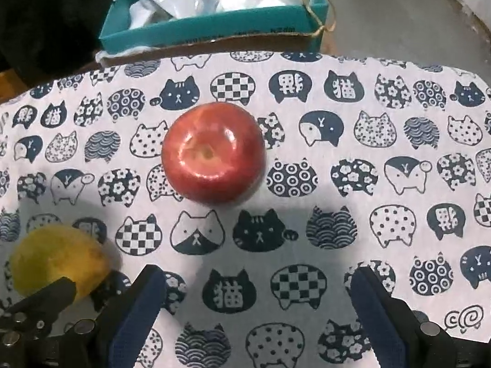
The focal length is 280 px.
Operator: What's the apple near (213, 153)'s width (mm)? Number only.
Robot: 71
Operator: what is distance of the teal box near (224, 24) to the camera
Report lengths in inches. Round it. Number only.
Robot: 14
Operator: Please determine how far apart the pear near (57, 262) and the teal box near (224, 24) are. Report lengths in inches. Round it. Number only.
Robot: 14
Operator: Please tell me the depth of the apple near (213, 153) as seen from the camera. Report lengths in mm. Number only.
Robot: 177
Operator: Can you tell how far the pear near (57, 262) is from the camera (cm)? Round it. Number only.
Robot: 15
